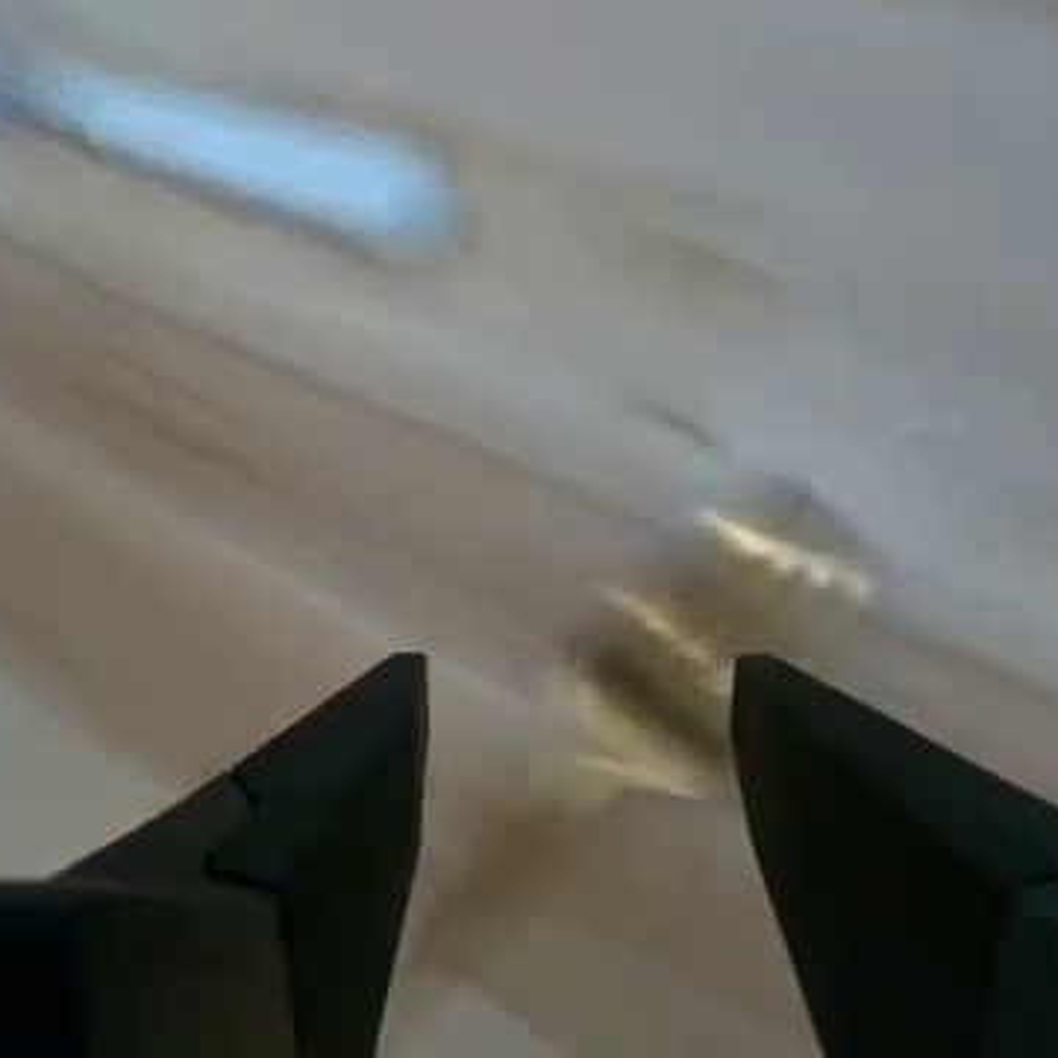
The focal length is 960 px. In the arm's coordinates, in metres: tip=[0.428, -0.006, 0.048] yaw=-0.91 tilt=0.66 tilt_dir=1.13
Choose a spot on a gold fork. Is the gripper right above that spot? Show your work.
Gold fork: at (721, 615)
Where the gripper would land: (656, 709)
Gap right in the picture: about 0.011 m
Gap up in the picture: about 0.014 m
Picture right, in the arm's axes = (cos(yaw), sin(yaw)) = (cos(-0.91), sin(-0.91)) = (0.614, -0.790)
Picture up, in the arm's axes = (-sin(yaw), cos(yaw)) = (0.790, 0.614)
Move = gap right * picture right + gap up * picture up = 0.011 * (0.614, -0.790) + 0.014 * (0.790, 0.614) = (0.018, 0.000) m
Goal = tip + move = (0.428, -0.006) + (0.018, 0.000) = (0.446, -0.006) m
Distance to move = sqrt(0.018^2 + 0.000^2) = 0.018 m
Lined up (within 0.02 m)? 0.018 < 0.02, so yes
